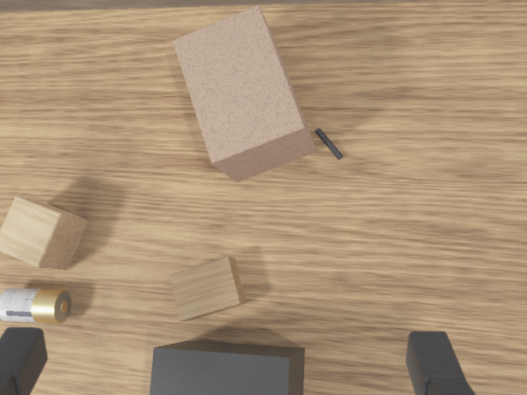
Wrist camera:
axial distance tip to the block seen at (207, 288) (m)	0.255
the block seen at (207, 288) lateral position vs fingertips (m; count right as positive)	-0.036
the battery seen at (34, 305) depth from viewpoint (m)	0.460
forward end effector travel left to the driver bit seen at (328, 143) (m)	0.319
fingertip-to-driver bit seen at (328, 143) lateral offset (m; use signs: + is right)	+0.057
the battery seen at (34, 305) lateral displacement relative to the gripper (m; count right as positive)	-0.173
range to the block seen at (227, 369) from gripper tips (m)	0.248
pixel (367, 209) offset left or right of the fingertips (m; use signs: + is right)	+0.085
